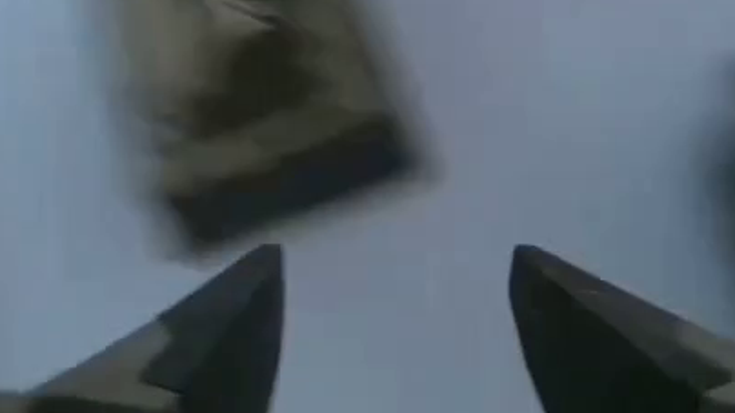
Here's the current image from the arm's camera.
Question: Which is the far one, pixel x=59, y=17 or pixel x=526, y=122?
Answer: Pixel x=59, y=17.

Question: Out of pixel x=688, y=246 and pixel x=486, y=6, which is closer in?
Answer: Pixel x=688, y=246.

Question: What is the direct line distance between pixel x=526, y=122 and pixel x=59, y=17, in millimetres? A rough figure will do.
Answer: 231 millimeters.

Question: depth of pixel x=592, y=128
(Unit: millimetres) A rough figure will do.
Answer: 242 millimeters.

Question: What depth would a depth sensor at the camera report for pixel x=373, y=353, in millimetres? A rough figure will do.
Answer: 228 millimeters.

